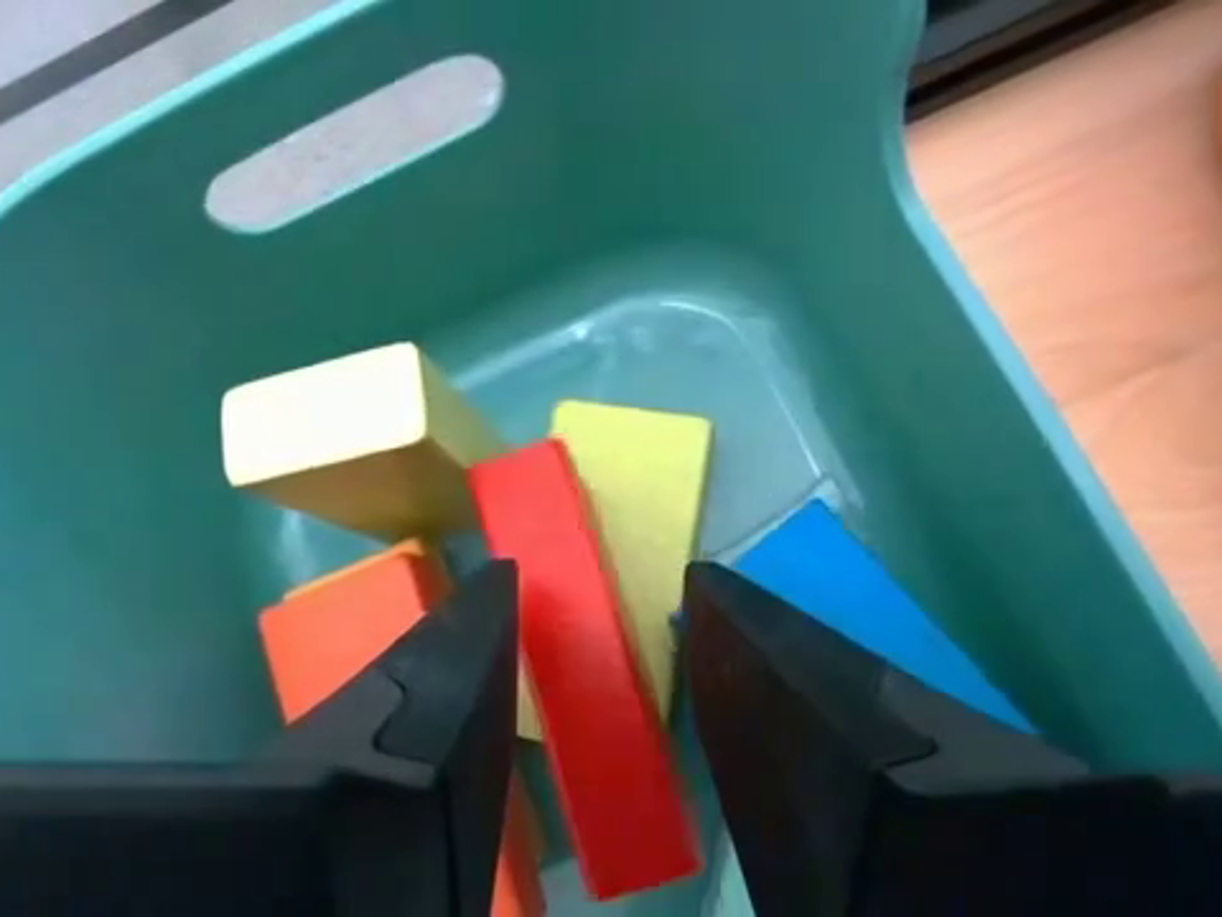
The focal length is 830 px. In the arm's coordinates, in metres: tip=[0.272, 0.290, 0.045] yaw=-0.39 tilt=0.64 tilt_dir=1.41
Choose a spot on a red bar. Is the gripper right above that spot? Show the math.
Red bar: pixel (579, 635)
Where the gripper would land: (600, 611)
Offset right in the image ≈ -0.003 m
Offset up in the image ≈ -0.003 m
Image right, in the arm's axes = (cos(yaw), sin(yaw)) = (cos(-0.39), sin(-0.39)) = (0.925, -0.380)
Image up, in the arm's axes = (-sin(yaw), cos(yaw)) = (0.380, 0.925)
Move = offset right × image right + offset up × image up = -0.003 × (0.925, -0.380) + (-0.003) × (0.380, 0.925) = (-0.004, -0.002) m
New position = tip + move = (0.272, 0.290) + (-0.004, -0.002) = (0.268, 0.288) m
Distance to move = √((-0.004)² + (-0.002)²) = 0.004 m
Lined up (within 0.02 m)? 0.004 < 0.02, so yes
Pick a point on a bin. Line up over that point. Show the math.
Bin: pixel (6, 459)
Where the gripper would land: (600, 611)
Offset right in the image ≈ -0.085 m
Offset up in the image ≈ 0.021 m
Image right, in the arm's axes = (cos(yaw), sin(yaw)) = (cos(-0.39), sin(-0.39)) = (0.925, -0.380)
Image up, in the arm's axes = (-sin(yaw), cos(yaw)) = (0.380, 0.925)
Move = offset right × image right + offset up × image up = -0.085 × (0.925, -0.380) + 0.021 × (0.380, 0.925) = (-0.071, 0.052) m
New position = tip + move = (0.272, 0.290) + (-0.071, 0.052) = (0.201, 0.342) m
Distance to move = √((-0.071)² + 0.052²) = 0.088 m
Lined up before the move (within 0.02 m)? 0.088 ≥ 0.02, so no
